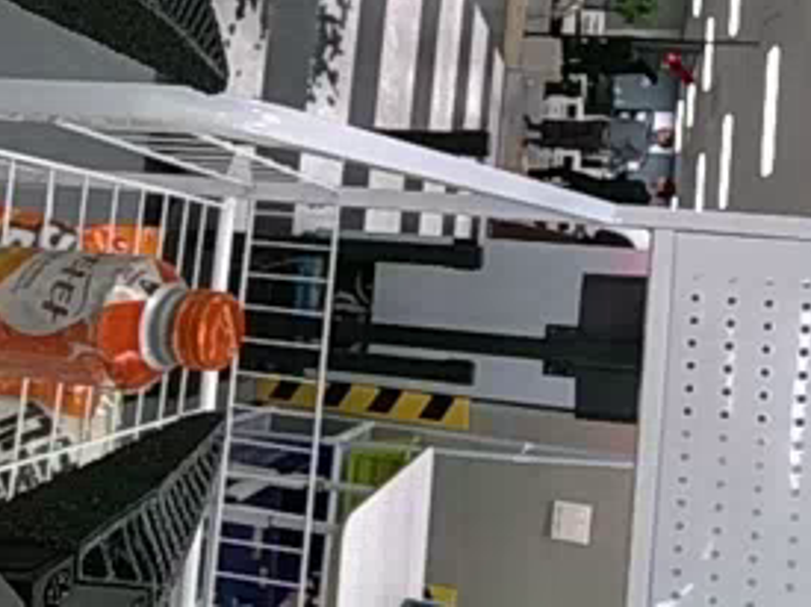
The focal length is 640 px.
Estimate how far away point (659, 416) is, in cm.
45.1
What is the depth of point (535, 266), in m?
2.190
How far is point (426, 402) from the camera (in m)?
2.208
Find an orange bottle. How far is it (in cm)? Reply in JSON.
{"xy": [84, 319], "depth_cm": 28.0}
